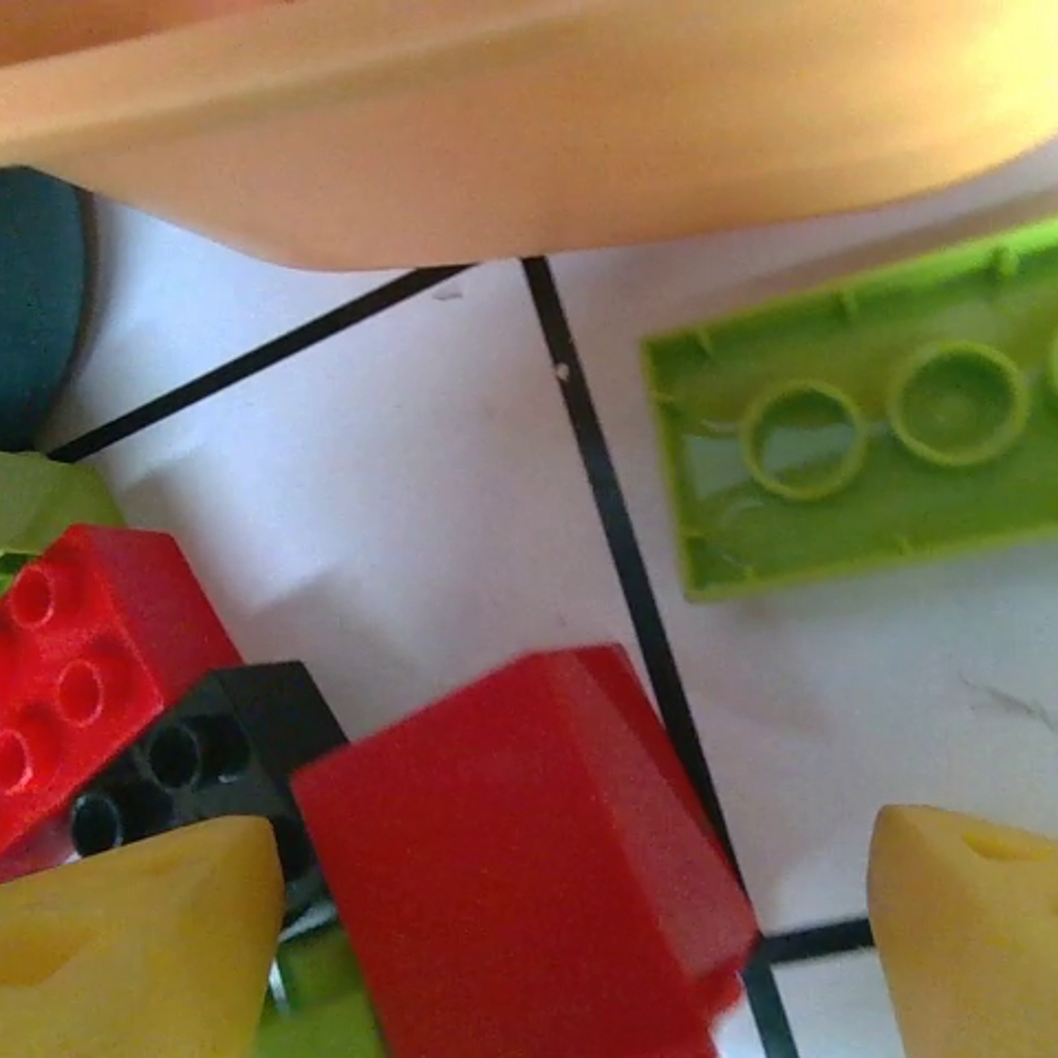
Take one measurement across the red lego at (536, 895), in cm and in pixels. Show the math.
True size ≈ 4.1 cm
Edges: (366, 979), (701, 816)
Size in the image = √((701 - 366)² + (979 - 816)²) = 373 px
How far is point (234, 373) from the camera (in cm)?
13.9
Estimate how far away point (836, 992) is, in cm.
10.1
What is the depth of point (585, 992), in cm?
8.0
